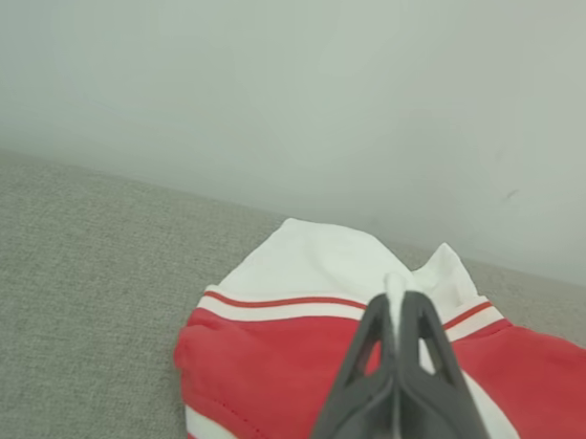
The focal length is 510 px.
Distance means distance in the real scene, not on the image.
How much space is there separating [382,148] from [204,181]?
0.163m

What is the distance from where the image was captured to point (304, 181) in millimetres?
489

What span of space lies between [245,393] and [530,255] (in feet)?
1.414

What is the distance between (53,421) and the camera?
18.3 cm

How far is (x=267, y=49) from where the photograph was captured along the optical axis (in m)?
0.431

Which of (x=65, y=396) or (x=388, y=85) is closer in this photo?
(x=65, y=396)

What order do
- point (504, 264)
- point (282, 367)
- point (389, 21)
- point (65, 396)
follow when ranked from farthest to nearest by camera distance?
point (504, 264) > point (389, 21) > point (282, 367) > point (65, 396)

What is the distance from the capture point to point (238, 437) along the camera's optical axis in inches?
7.21

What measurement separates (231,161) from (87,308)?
0.869ft

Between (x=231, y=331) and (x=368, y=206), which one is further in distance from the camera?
(x=368, y=206)

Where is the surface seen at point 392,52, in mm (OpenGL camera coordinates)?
(82, 135, -428)

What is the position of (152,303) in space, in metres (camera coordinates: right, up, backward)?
(-0.063, -0.039, -0.245)

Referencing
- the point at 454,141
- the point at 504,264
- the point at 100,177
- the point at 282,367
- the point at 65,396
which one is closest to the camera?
the point at 65,396

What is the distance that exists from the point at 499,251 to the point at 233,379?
0.404 metres

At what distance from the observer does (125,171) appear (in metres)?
0.486

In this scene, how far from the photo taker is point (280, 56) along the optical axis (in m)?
0.433

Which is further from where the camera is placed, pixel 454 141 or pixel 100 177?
pixel 454 141

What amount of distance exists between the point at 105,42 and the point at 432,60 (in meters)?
0.254

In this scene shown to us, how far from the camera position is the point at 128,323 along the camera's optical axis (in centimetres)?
23.1

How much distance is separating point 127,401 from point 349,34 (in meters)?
0.330

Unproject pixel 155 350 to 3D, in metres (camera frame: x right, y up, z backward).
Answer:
(-0.057, -0.055, -0.221)

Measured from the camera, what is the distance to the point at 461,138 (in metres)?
0.463

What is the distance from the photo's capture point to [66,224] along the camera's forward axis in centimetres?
28.3
